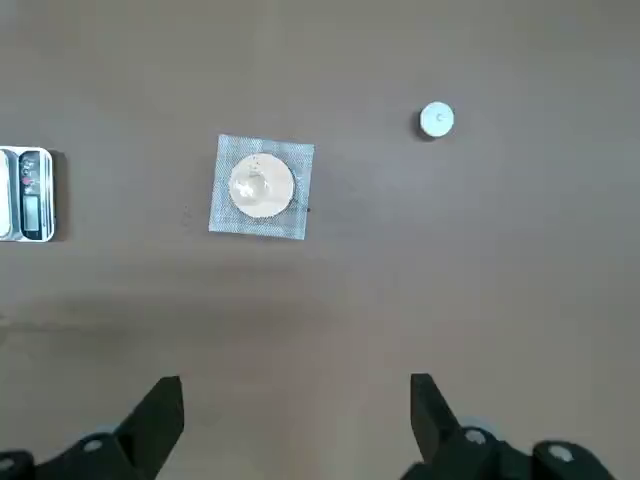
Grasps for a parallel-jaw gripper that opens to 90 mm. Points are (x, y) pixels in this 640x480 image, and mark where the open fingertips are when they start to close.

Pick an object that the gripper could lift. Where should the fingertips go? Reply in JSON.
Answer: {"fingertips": [[419, 104], [445, 141]]}

